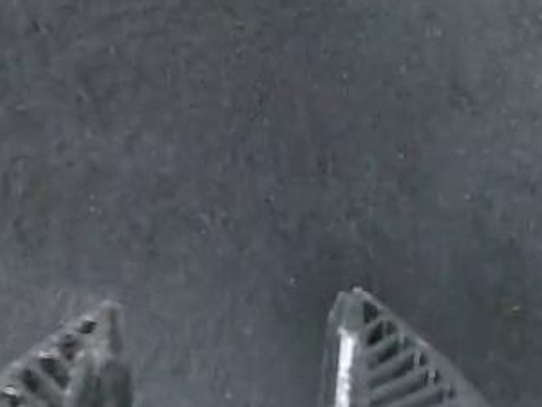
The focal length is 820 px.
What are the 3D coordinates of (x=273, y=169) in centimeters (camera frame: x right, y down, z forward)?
(0.1, -0.8, 20.0)

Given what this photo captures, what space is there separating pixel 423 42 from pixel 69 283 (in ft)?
0.34

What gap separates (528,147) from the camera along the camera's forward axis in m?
0.21

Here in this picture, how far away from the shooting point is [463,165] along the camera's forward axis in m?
0.20

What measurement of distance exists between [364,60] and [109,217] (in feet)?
0.24

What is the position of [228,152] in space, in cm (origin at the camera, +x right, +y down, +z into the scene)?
(-1.0, -1.2, 19.9)

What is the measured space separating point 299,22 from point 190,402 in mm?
96

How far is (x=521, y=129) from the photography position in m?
0.21

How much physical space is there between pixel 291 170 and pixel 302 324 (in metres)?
0.04

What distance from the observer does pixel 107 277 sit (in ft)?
0.63

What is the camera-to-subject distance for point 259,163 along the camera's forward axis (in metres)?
0.20

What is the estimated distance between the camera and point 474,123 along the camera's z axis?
20.7 centimetres

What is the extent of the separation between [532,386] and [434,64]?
0.264 ft

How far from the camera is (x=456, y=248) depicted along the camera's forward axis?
201mm

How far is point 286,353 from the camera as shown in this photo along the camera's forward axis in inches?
7.59

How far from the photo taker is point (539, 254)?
0.667 ft

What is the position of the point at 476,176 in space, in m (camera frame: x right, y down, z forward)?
(0.049, -0.006, 0.205)
